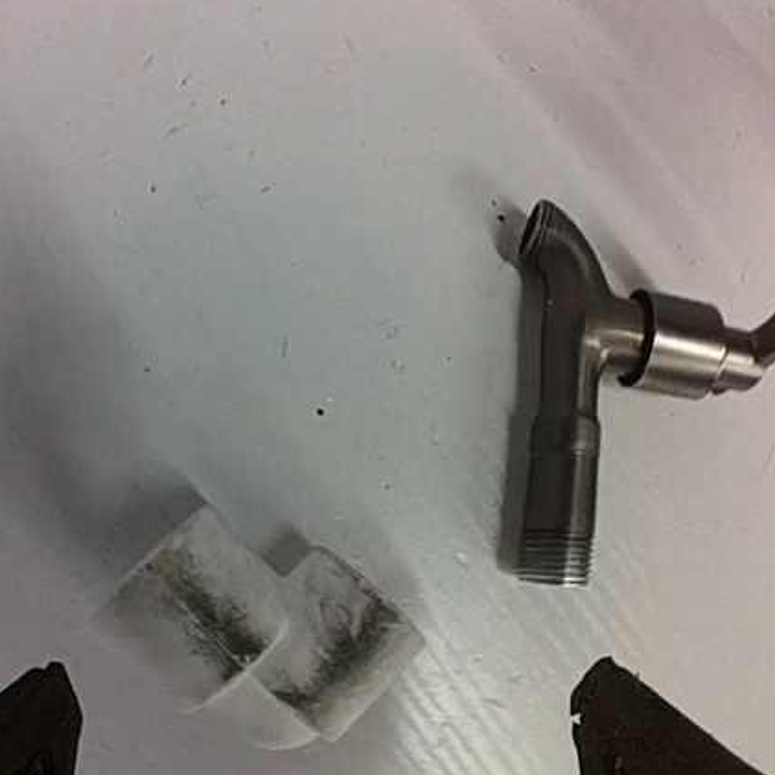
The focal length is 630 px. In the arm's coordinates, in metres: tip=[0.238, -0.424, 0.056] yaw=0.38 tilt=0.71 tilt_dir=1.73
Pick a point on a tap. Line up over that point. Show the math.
Tap: pixel (667, 345)
Spot straight below the gripper: (316, 681)
Offset right in the image ≈ 0.095 m
Offset up in the image ≈ 0.076 m
Image right, in the arm's axes = (cos(yaw), sin(yaw)) = (cos(0.38), sin(0.38)) = (0.929, 0.371)
Image up, in the arm's axes = (-sin(yaw), cos(yaw)) = (-0.371, 0.929)
Move = offset right × image right + offset up × image up = 0.095 × (0.929, 0.371) + 0.076 × (-0.371, 0.929) = (0.060, 0.106) m
Target = tip + move = (0.238, -0.424) + (0.060, 0.106) = (0.298, -0.318) m
Length of the move = √(0.060² + 0.106²) = 0.122 m
Already lined up (within 0.02 m)? 0.122 ≥ 0.02, so no
